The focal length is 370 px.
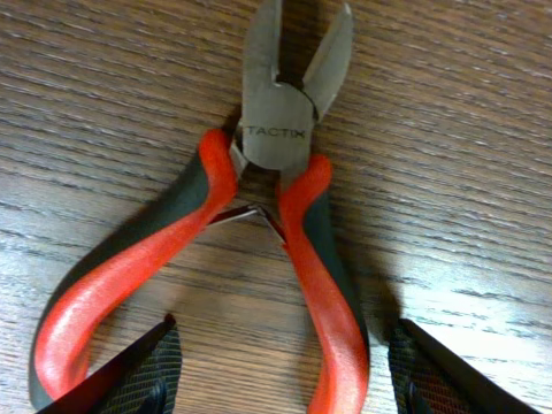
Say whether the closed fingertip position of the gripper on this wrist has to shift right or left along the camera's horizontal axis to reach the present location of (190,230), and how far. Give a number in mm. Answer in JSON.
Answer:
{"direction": "left", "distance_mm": 19}

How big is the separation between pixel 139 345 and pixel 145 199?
3.1 centimetres

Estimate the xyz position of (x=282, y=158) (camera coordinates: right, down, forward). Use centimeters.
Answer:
(0.1, -0.9, 6.8)

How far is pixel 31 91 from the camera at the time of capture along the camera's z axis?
0.074m

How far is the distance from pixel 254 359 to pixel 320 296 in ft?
0.114

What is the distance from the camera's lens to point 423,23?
0.068m

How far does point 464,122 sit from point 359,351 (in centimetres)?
5.4

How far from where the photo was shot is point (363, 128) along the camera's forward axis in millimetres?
76

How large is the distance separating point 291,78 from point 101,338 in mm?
81

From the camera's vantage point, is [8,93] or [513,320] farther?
[513,320]

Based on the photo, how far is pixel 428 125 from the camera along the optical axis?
0.076 meters

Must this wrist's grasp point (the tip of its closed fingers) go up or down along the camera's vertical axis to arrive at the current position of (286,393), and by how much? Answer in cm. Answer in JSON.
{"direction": "down", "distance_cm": 1.9}

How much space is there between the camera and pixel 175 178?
8.0cm

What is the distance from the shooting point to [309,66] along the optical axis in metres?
0.064

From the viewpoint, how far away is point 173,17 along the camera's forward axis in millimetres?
68

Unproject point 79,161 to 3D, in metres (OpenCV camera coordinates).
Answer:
(-0.041, -0.010, 0.079)

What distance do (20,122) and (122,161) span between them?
0.81 inches

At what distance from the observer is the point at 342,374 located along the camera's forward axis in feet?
0.277

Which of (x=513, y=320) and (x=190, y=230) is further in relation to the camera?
(x=513, y=320)

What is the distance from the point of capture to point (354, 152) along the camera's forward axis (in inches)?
3.07

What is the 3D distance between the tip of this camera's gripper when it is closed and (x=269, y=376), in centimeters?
1.6

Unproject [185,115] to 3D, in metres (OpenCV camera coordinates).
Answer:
(-0.018, -0.018, 0.075)

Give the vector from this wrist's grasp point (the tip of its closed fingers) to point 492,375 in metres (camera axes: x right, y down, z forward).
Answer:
(0.060, 0.014, 0.008)

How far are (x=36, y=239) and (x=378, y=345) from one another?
0.290 ft
